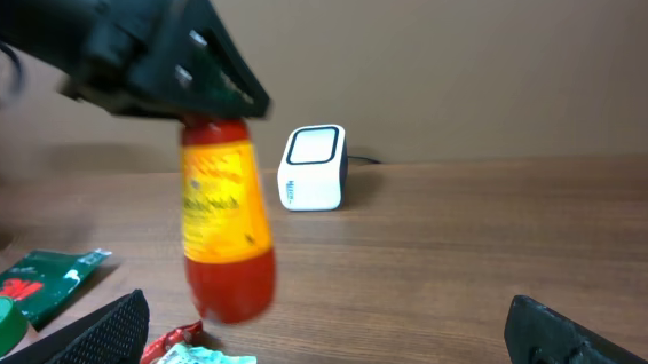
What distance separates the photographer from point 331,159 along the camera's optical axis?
0.52 metres

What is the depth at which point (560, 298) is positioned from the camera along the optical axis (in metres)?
0.33

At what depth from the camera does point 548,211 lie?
1.456ft

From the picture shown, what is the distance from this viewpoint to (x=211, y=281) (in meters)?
0.21

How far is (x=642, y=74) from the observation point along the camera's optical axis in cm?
49.1

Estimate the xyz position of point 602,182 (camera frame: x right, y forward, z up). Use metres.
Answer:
(0.368, 0.482, -0.001)

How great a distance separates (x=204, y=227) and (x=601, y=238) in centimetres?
40.2

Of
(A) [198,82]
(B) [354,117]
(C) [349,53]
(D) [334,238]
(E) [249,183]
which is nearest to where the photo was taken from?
(A) [198,82]

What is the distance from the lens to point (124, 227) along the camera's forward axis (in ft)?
1.91

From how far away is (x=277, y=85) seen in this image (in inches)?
24.76

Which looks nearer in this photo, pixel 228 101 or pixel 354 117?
pixel 228 101

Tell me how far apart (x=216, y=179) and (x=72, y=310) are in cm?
33.8

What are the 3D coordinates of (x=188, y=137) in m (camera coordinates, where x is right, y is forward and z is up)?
(-0.076, 0.208, 0.025)

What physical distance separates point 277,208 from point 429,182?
0.760 ft

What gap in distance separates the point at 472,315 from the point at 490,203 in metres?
0.20

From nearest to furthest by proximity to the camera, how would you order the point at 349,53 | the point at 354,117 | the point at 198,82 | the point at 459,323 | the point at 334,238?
the point at 198,82
the point at 459,323
the point at 334,238
the point at 349,53
the point at 354,117

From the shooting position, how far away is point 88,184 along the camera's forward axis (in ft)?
2.57

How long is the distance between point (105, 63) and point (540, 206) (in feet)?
1.55

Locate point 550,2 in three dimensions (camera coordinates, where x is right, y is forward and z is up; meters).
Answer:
(0.299, 0.480, 0.237)

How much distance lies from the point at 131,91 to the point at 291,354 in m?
0.24

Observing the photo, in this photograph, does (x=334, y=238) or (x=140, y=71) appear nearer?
(x=140, y=71)

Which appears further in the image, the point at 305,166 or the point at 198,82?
the point at 305,166

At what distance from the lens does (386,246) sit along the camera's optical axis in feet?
1.42
